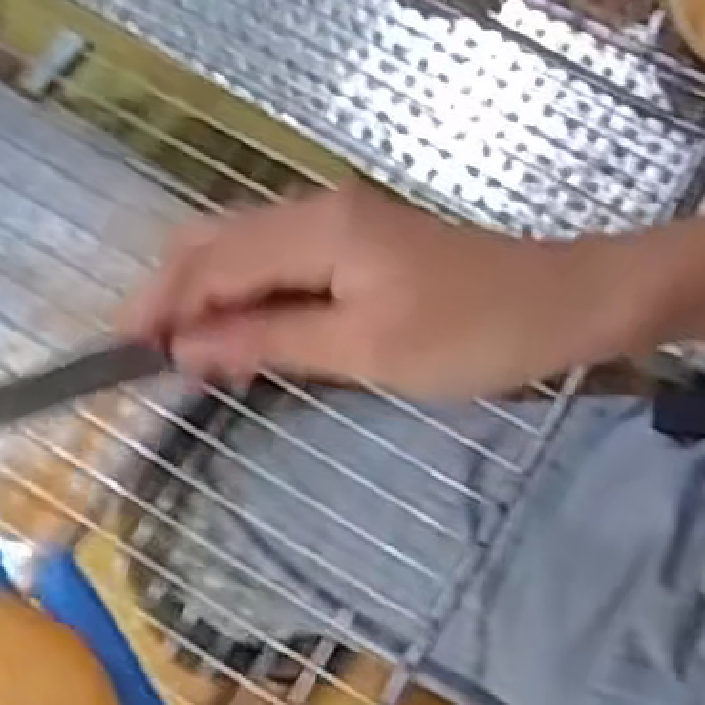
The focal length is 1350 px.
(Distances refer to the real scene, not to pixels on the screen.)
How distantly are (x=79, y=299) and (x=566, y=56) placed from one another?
278mm

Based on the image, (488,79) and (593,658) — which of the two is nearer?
(593,658)

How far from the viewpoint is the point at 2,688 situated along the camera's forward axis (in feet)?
1.114

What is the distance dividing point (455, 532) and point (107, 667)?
0.865ft

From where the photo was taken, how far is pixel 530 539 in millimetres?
633

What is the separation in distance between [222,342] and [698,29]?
1.297 feet

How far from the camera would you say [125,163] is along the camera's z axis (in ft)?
2.238

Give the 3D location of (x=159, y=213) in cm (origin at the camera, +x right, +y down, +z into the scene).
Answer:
(-9.4, -6.9, 67.0)

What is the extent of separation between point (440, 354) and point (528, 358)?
0.080 feet

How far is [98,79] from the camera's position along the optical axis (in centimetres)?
69.8

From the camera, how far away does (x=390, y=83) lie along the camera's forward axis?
68.6 centimetres

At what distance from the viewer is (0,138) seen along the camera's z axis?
27.34 inches

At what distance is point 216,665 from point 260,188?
0.221 m

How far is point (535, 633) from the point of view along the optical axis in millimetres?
625

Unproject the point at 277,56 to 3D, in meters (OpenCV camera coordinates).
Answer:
(-0.039, -0.152, 0.690)

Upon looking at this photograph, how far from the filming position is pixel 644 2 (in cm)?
69.7

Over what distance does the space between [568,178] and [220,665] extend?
0.278 m

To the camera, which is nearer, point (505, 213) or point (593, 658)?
point (593, 658)

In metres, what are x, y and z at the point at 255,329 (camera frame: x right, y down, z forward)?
(-0.026, -0.006, 0.367)

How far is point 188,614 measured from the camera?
0.606 meters
